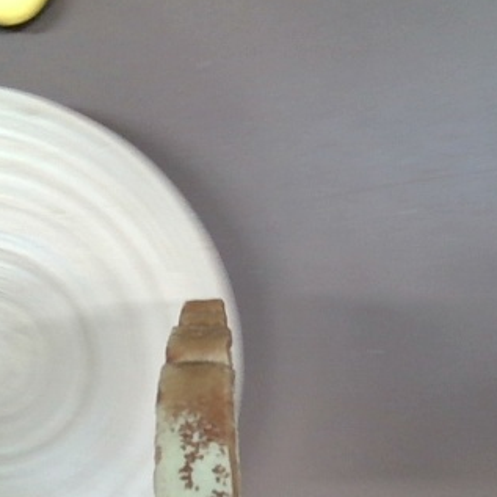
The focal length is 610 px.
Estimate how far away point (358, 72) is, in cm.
35.1
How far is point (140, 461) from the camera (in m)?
0.361
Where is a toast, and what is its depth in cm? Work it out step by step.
Location: (198, 457)
Endpoints: (155, 442), (237, 442)
Span in the image = 237 - 155 = 82 px
Physical span ≈ 1.8 cm
Distance from the camera = focal length * physical span / span in the image = 610 * 1.8 / 82 = 13.4 cm
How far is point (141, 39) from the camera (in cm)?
34.2
